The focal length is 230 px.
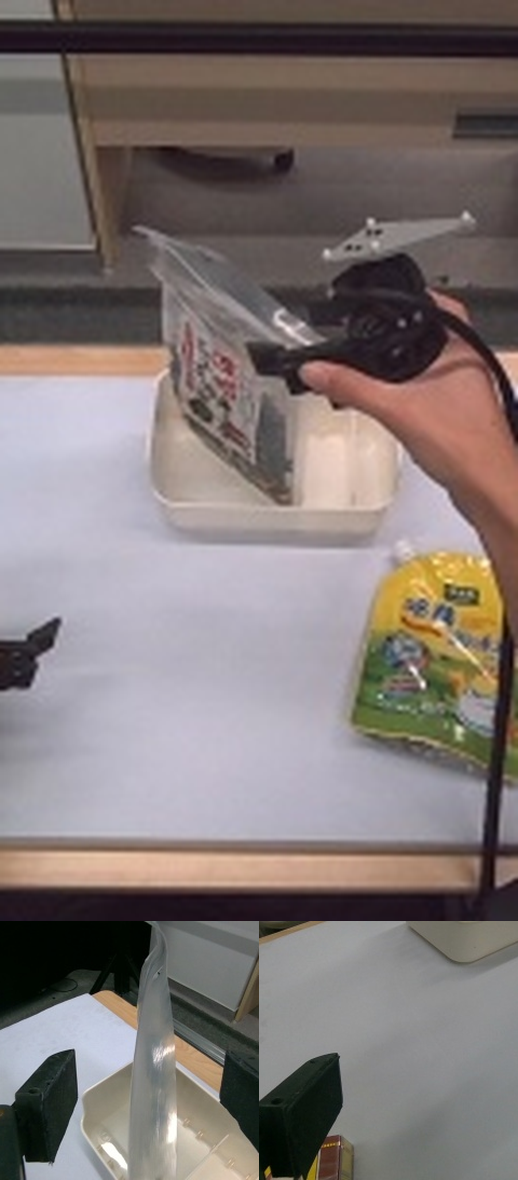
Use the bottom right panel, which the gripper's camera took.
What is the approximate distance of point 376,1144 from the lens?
14.5 centimetres

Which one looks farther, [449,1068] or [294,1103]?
[449,1068]

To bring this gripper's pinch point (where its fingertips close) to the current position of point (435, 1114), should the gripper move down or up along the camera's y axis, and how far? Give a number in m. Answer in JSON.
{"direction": "down", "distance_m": 0.035}

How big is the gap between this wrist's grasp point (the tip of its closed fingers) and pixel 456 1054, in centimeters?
6.9

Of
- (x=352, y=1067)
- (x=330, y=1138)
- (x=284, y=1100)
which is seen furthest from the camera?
(x=352, y=1067)

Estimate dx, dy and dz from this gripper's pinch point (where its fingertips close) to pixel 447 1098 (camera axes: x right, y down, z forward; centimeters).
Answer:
(1.7, 2.6, 4.4)

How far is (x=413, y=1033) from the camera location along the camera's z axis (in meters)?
0.193

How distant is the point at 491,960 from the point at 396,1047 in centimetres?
14.4

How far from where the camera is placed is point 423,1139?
142mm

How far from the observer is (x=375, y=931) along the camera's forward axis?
1.005 feet

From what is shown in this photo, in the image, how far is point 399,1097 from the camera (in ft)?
0.529

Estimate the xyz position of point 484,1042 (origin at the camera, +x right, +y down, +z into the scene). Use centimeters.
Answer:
(7.5, -0.6, 17.5)

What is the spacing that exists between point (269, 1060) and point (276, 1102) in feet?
0.489

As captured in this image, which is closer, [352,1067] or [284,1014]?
[352,1067]

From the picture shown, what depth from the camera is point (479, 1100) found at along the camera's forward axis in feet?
0.488

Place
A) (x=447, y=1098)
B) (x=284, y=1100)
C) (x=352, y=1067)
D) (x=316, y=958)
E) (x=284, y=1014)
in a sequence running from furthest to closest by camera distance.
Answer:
(x=316, y=958), (x=284, y=1014), (x=352, y=1067), (x=447, y=1098), (x=284, y=1100)

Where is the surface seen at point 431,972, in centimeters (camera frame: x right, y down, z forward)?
(4.4, -8.1, 23.7)

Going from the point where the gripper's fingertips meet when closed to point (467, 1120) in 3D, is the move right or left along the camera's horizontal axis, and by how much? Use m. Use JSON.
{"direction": "right", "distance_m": 0.027}

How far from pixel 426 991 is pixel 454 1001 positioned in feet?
0.098

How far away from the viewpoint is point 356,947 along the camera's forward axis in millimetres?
289

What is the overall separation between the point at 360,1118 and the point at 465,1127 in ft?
0.223

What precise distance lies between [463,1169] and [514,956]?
0.707 ft

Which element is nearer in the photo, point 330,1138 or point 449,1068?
point 330,1138

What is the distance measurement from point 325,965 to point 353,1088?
169 mm

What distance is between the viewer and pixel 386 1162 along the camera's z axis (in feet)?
0.453

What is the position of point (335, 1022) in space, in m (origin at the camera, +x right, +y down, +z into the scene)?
(-0.048, -0.026, 0.218)

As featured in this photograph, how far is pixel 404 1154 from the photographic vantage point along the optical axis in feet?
0.455
